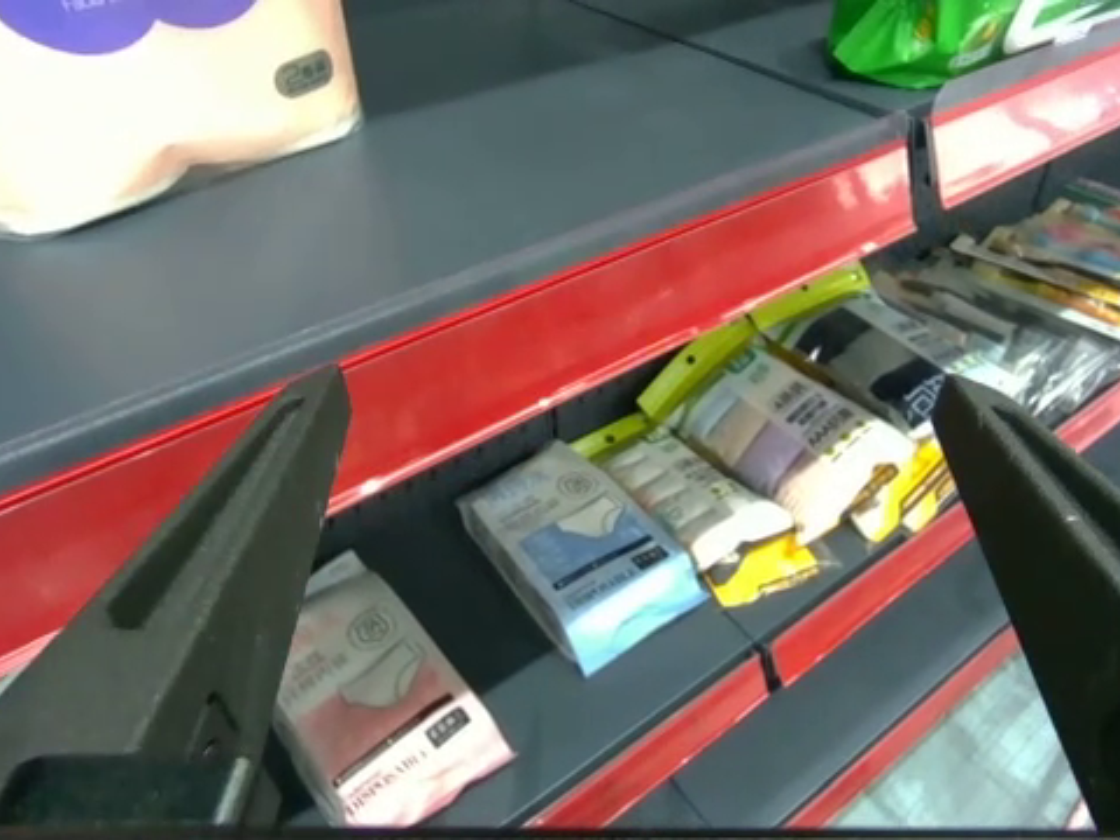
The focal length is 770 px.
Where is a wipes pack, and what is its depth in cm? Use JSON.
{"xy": [593, 563], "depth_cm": 62.8}
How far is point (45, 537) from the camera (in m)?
0.204
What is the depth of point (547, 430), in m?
0.774
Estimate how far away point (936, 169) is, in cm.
33.8
